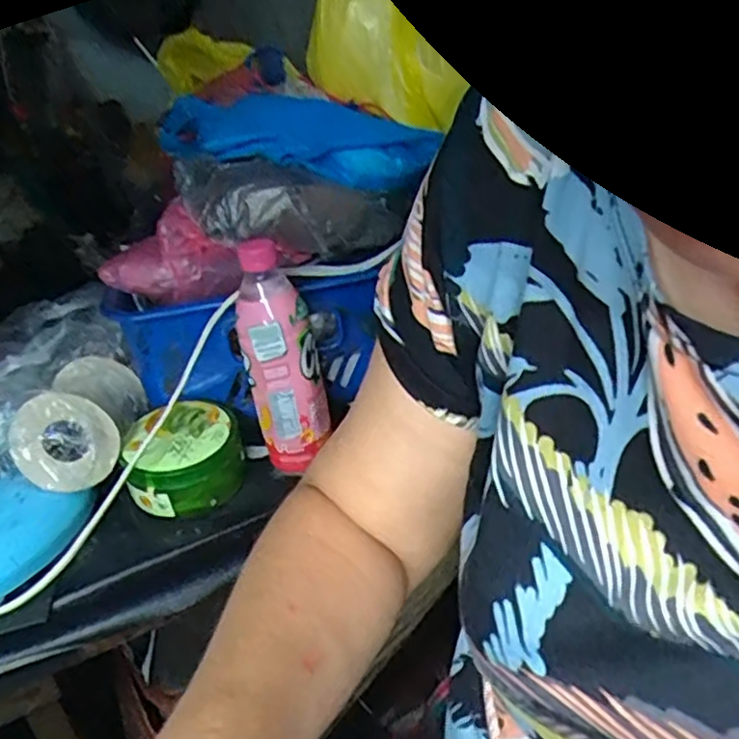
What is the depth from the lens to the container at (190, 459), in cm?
60.8
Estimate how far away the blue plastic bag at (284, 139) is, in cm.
65.7
